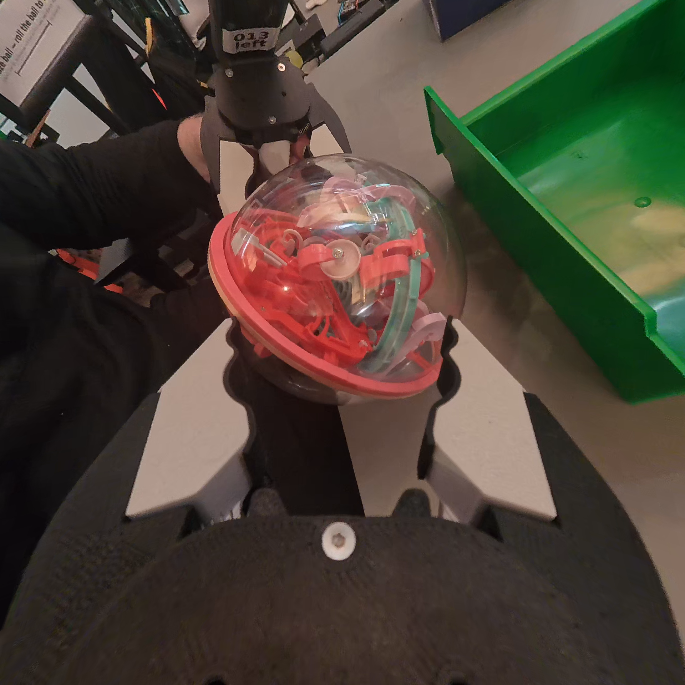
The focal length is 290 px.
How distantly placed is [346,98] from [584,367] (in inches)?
20.89

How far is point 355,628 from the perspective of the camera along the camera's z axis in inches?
1.59

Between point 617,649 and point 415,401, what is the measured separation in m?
0.210

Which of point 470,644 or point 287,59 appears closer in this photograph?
point 470,644

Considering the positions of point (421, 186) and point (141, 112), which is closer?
point (421, 186)

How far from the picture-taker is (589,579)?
0.159ft

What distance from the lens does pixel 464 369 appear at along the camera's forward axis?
3.74 inches

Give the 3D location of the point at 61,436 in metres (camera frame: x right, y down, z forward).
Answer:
(-0.232, 0.078, 0.238)

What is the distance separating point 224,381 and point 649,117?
1.306 feet

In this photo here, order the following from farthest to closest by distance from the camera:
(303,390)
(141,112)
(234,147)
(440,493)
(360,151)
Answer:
(141,112) → (360,151) → (234,147) → (303,390) → (440,493)

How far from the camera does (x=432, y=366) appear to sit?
0.490 ft

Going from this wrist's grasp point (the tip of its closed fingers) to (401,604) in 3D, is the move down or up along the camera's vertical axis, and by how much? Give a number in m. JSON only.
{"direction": "down", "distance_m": 0.054}

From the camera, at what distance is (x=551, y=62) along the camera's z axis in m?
0.252

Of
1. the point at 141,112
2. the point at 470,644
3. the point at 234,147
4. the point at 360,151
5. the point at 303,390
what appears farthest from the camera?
the point at 141,112

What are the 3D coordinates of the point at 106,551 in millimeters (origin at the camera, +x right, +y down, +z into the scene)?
(-42, 37, 51)

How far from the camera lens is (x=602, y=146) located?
0.257m

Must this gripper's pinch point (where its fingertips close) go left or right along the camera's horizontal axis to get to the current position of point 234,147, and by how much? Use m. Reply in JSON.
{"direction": "left", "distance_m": 0.083}

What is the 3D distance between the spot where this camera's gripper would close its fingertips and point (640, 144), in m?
0.308

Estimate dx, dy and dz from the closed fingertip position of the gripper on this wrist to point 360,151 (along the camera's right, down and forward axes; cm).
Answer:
(2.6, -25.8, 25.8)

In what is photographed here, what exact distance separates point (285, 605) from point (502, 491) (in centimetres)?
4.7

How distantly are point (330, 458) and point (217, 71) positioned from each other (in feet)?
1.065

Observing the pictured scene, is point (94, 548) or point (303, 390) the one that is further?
point (303, 390)

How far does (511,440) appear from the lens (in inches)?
2.84

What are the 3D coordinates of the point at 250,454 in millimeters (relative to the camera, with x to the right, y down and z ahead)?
(-22, 27, 69)

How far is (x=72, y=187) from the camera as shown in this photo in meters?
0.353

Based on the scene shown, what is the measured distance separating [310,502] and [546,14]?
610 mm

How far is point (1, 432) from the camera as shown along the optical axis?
214 millimetres
